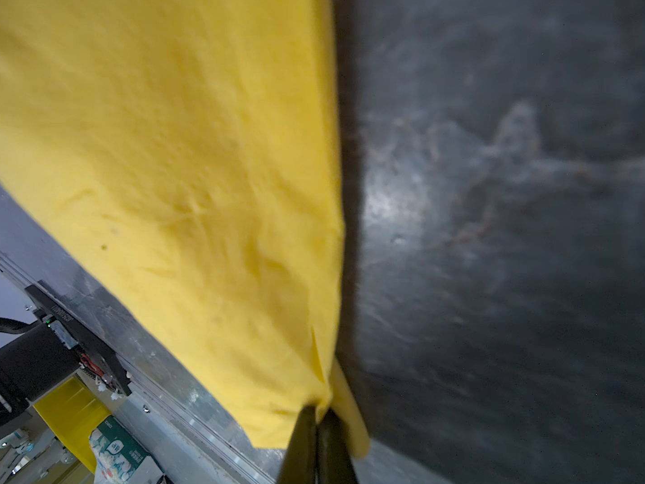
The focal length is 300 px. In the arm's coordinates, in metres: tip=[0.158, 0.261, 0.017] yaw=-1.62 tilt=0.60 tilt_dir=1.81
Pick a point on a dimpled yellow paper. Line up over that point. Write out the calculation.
Dimpled yellow paper: at (147, 114)
Spot straight below the gripper: (323, 405)
Error right in the picture ≈ -0.031 m
Error up in the picture ≈ 0.084 m
Picture right, in the arm's axes = (cos(yaw), sin(yaw)) = (cos(-1.62), sin(-1.62)) = (-0.049, -0.999)
Picture up, in the arm's axes = (-sin(yaw), cos(yaw)) = (0.999, -0.049)
Move = error right × picture right + error up × picture up = -0.031 × (-0.049, -0.999) + 0.084 × (0.999, -0.049) = (0.085, 0.027) m
Goal = tip + move = (0.158, 0.261) + (0.085, 0.027) = (0.243, 0.288) m
Distance to move = √(0.085² + 0.027²) = 0.089 m
Already lined up (within 0.02 m)? 0.089 ≥ 0.02, so no
